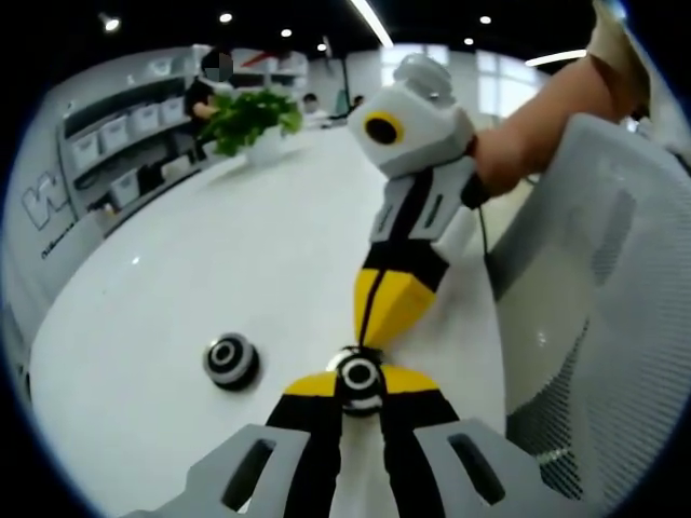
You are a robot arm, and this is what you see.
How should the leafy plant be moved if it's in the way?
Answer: Hold it by its pot and keep it upright, rather than pulling on the leaves.
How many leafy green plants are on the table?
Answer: One
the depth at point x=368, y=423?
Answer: 11.3 cm, roughly.
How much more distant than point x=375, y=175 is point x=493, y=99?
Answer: Something like 264.7 cm.
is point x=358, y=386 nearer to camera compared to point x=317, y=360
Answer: Yes
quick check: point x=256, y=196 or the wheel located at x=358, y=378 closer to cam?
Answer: The closer one is the wheel located at x=358, y=378.
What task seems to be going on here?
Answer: Handling a small round part with two grippers
